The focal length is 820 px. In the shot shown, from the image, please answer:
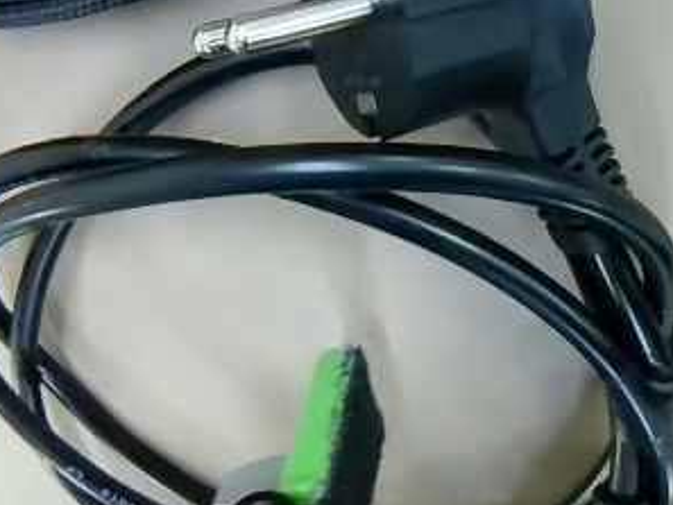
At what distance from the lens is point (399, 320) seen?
16.8 centimetres

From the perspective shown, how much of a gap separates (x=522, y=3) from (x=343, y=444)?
0.229 feet

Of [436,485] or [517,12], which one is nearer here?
[517,12]

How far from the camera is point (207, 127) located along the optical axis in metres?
0.154

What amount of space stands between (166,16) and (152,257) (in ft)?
0.174

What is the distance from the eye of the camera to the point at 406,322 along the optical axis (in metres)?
0.168

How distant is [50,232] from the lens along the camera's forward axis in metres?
0.170

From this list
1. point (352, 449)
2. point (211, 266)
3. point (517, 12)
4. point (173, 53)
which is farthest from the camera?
point (211, 266)

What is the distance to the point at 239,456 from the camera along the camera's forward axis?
200mm

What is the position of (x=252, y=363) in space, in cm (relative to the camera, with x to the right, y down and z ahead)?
(-1.9, 2.5, 18.3)

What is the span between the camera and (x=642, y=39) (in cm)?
12.7

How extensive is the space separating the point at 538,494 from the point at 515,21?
0.124m

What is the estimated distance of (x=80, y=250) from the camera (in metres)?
0.178

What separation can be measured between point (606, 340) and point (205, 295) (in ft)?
0.278

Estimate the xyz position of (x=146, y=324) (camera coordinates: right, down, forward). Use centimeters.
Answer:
(-4.3, 1.7, 18.4)

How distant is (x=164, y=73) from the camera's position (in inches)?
5.94

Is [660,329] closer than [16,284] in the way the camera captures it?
Yes

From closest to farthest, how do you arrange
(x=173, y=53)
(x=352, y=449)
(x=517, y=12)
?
1. (x=517, y=12)
2. (x=352, y=449)
3. (x=173, y=53)

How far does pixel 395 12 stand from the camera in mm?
99

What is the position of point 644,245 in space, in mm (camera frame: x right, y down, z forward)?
(48, -1, 123)

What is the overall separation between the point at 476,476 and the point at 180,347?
0.244 feet

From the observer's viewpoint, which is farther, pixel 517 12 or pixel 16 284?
pixel 16 284

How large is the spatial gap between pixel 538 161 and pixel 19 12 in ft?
0.308
